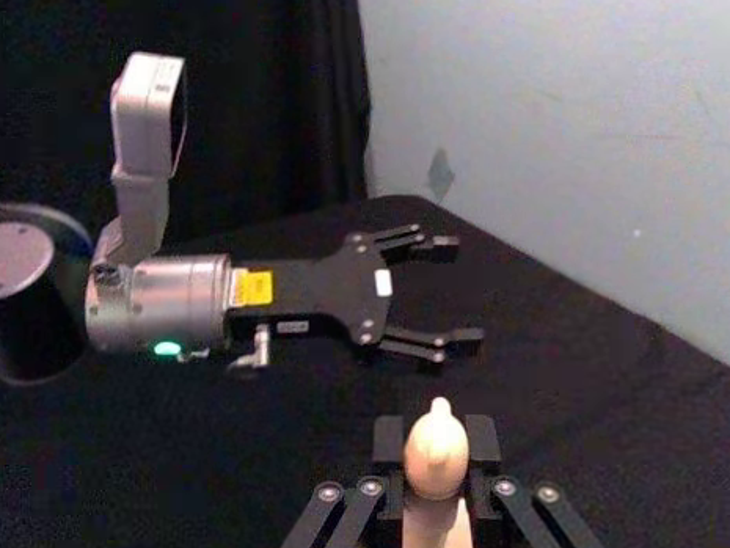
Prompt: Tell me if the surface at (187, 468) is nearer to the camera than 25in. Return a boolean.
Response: true

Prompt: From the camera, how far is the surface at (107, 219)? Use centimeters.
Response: ~92cm

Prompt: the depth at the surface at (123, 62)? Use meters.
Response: ~0.85m

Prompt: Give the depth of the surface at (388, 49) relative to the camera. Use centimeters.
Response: ~86cm

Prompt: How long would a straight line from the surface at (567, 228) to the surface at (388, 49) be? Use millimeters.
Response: ~397mm

